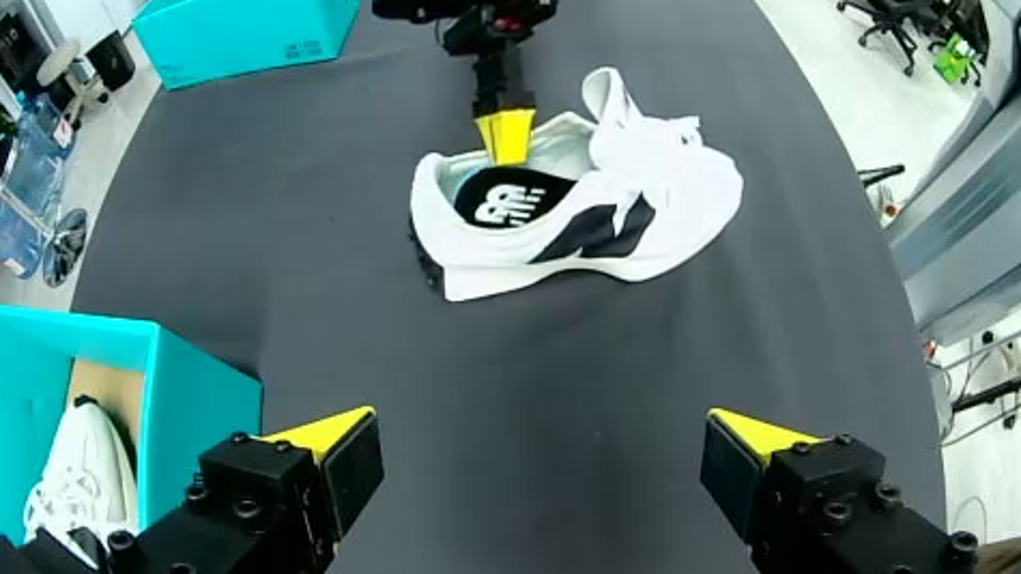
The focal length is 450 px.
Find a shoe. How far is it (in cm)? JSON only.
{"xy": [622, 196], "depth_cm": 33.0}
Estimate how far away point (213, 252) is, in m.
0.362
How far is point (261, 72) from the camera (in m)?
0.488
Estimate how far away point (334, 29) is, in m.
0.482
